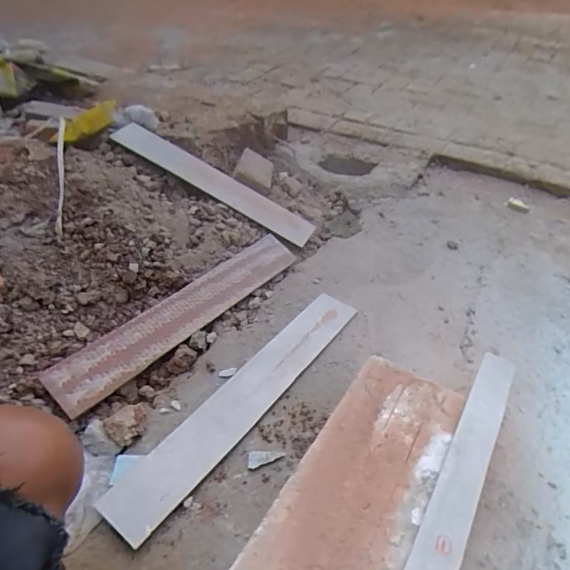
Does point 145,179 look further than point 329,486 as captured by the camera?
Yes

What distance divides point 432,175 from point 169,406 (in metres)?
1.137

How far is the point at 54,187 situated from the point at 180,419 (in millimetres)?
621

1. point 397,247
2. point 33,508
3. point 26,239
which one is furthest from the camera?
point 397,247

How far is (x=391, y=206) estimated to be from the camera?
133.2 centimetres

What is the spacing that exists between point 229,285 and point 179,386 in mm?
259

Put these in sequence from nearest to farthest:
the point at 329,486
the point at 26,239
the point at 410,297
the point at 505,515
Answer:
the point at 329,486
the point at 505,515
the point at 26,239
the point at 410,297

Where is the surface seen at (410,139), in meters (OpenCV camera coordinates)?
(0.460, -0.531, 1.595)

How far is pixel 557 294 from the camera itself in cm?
103.3

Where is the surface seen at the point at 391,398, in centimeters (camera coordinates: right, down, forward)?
(16.5, 17.6, 67.4)

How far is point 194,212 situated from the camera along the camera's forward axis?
1.114 m

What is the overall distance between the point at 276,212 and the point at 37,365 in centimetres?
71.4

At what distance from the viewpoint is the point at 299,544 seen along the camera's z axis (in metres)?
0.517

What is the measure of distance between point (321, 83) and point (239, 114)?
740 millimetres

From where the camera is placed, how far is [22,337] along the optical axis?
0.781 meters

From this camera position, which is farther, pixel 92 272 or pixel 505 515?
pixel 92 272

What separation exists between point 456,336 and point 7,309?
0.880m

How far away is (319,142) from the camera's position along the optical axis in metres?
1.664

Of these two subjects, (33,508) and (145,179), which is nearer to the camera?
(33,508)

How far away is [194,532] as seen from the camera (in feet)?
2.047

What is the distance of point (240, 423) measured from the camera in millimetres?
740

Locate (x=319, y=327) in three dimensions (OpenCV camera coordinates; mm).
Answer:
(73, 91, 922)

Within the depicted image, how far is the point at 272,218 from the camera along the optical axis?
1.231 meters
